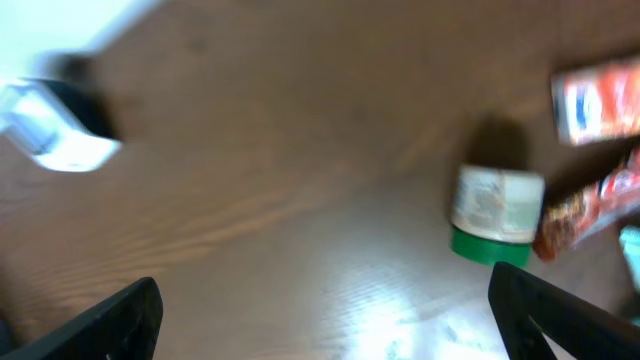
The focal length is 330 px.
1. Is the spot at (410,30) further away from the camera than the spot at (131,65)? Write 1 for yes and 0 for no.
0
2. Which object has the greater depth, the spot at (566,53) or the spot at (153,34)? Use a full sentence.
Comparing the spot at (153,34) and the spot at (566,53), the more distant object is the spot at (153,34).
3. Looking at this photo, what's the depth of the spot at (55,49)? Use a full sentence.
Along the camera's viewing axis, the spot at (55,49) is 17.6 inches out.
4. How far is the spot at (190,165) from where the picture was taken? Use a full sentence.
The estimated depth of the spot at (190,165) from the camera is 17.8 inches.
